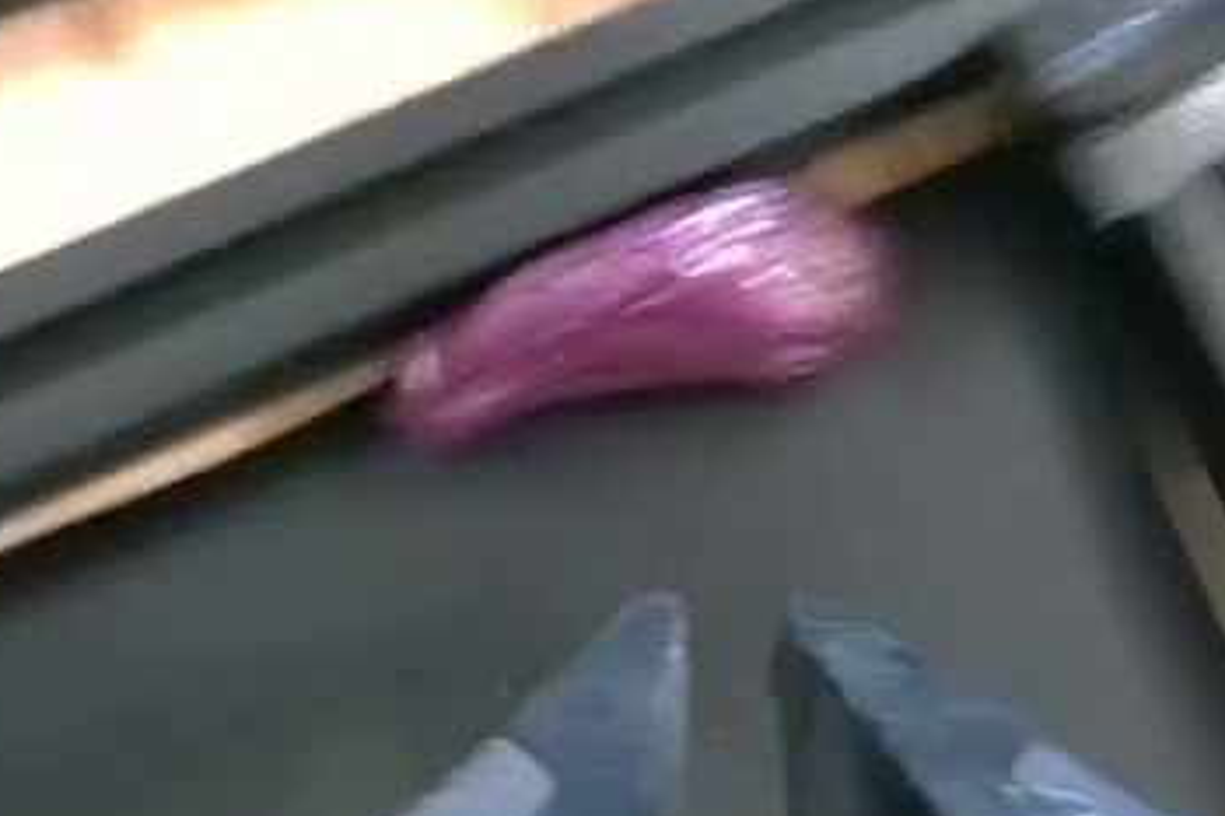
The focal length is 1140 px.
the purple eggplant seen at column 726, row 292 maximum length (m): 0.055
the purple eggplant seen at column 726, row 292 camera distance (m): 0.120
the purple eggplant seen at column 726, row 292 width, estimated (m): 0.019
